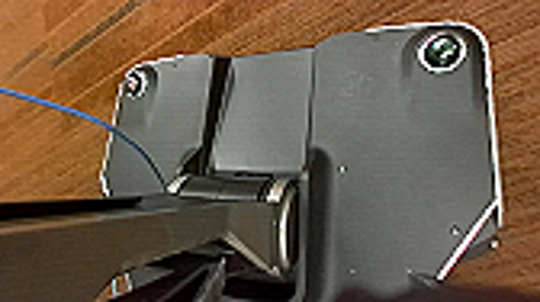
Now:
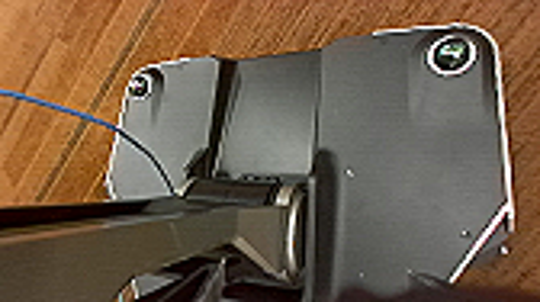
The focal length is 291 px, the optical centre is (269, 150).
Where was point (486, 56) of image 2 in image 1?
moved
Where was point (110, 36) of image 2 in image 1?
out of view
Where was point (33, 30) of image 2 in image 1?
out of view
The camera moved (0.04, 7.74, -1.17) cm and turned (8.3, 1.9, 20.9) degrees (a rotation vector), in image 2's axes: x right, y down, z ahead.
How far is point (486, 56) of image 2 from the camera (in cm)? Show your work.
In image 1: it moved, so can't triangulate
Estimated depth: about 36.9 cm
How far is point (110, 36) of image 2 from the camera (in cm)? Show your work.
In image 1: out of view, so can't triangulate
Estimated depth: about 97.7 cm
